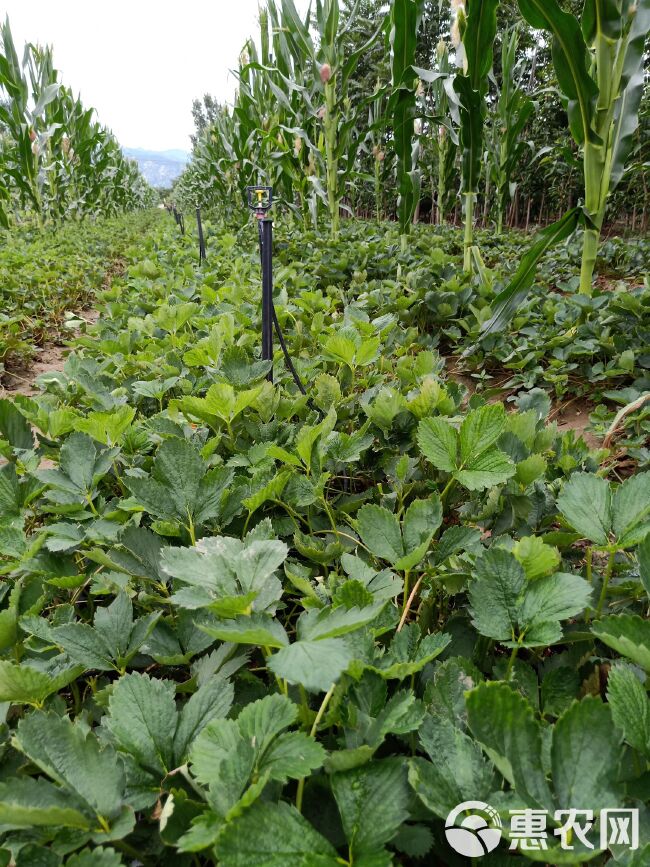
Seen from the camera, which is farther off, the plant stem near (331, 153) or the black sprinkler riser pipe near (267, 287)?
the plant stem

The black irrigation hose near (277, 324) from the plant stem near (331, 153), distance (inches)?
~124.4 inches

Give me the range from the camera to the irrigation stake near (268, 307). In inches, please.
~45.7 inches

